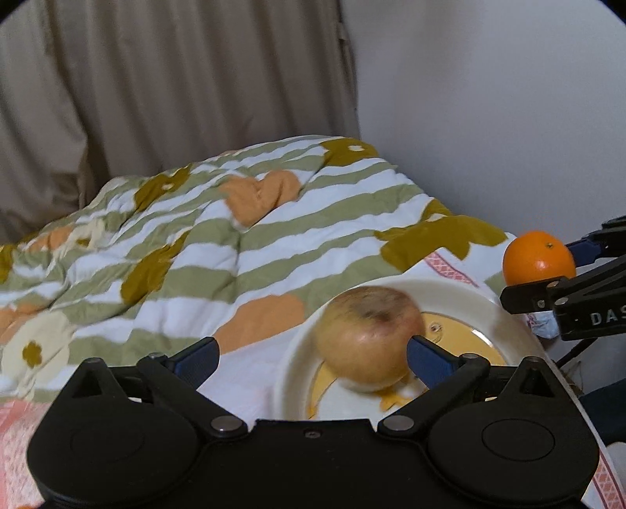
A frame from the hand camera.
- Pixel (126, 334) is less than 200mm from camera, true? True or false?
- false
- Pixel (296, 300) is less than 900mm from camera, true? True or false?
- true
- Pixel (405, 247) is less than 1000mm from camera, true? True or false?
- true
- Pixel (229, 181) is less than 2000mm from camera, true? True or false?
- true
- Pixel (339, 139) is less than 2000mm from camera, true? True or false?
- true
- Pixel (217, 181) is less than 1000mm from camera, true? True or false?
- true
